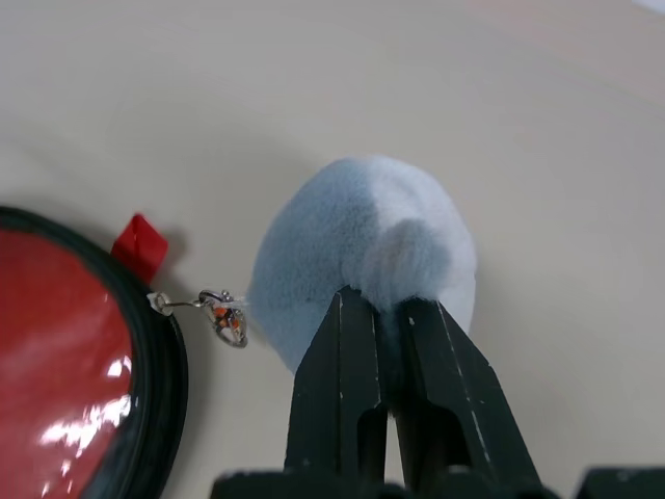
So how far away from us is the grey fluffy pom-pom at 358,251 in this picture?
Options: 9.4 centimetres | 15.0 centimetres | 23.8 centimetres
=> 9.4 centimetres
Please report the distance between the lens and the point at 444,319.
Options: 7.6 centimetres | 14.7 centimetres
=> 7.6 centimetres
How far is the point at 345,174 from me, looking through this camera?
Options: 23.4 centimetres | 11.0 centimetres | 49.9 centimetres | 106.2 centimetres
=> 11.0 centimetres
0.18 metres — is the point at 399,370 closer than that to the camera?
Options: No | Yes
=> Yes
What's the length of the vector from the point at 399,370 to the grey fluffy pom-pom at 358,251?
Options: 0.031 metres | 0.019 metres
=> 0.031 metres
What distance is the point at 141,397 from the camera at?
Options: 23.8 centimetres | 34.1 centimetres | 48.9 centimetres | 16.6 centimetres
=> 16.6 centimetres
